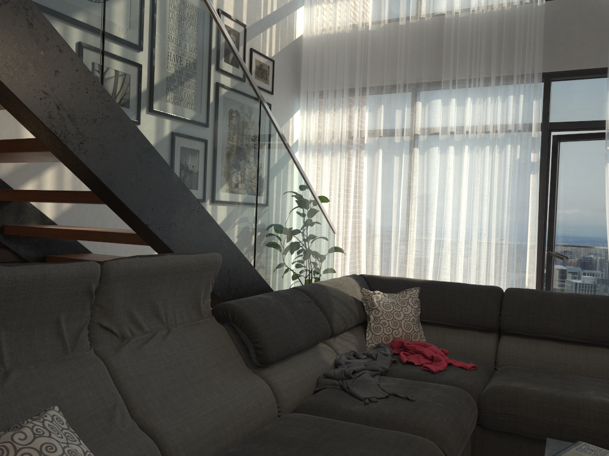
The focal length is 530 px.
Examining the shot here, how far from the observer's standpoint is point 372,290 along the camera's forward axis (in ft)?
11.4

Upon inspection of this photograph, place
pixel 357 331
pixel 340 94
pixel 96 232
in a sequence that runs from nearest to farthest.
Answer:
1. pixel 96 232
2. pixel 357 331
3. pixel 340 94

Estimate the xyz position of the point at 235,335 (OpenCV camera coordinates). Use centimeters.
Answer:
(-29, 45, 223)

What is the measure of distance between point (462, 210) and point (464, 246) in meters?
0.35

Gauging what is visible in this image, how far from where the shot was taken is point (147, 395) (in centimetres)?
169

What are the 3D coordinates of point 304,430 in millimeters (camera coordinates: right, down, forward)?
(1, 705, 1830)

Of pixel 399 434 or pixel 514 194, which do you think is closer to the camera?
pixel 399 434

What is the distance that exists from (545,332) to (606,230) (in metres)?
1.74

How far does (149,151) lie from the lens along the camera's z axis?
2025 millimetres

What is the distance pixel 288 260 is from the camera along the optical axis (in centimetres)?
314

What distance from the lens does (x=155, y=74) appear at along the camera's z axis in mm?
2096

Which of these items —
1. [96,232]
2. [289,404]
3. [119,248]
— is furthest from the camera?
[119,248]

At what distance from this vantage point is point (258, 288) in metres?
2.78

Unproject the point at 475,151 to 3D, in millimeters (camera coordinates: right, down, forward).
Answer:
(1559, -702, 4810)

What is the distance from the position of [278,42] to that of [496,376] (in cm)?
383

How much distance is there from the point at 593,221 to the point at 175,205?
3959 millimetres

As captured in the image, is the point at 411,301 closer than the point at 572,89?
Yes

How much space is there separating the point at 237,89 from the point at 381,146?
282 cm

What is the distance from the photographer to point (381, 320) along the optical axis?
307 cm

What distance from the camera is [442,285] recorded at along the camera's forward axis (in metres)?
3.33

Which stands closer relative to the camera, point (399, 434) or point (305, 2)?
point (399, 434)

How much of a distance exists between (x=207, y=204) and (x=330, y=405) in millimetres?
1039

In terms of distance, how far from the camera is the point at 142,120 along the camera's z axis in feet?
6.71
